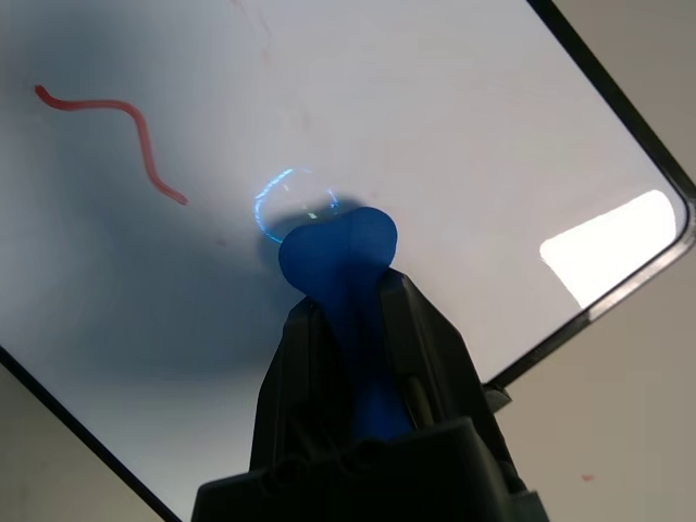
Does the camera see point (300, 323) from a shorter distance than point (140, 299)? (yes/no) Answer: Yes
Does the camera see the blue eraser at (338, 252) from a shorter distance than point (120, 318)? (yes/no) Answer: Yes
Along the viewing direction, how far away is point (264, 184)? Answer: About 15.0 cm.
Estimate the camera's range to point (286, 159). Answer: Estimated at 14.8 cm.
